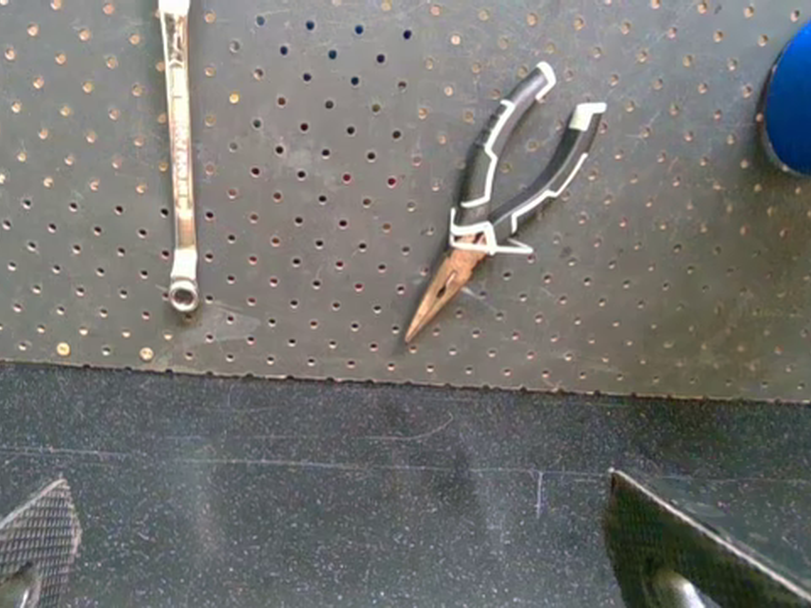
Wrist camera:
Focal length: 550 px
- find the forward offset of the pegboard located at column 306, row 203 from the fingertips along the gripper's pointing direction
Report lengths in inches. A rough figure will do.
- Around 9 inches to go.
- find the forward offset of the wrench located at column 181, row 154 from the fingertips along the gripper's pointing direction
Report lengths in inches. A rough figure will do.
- Around 9 inches to go.
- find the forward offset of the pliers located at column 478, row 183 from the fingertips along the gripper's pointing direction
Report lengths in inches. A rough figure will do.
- Around 10 inches to go.
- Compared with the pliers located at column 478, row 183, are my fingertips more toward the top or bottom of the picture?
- The fingertips are closer to the bottom edge than the pliers located at column 478, row 183.
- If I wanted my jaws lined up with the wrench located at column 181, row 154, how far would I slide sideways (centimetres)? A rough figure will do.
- 9 centimetres left to line up with the wrench located at column 181, row 154.
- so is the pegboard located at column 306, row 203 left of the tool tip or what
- yes
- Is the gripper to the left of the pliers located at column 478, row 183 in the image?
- yes
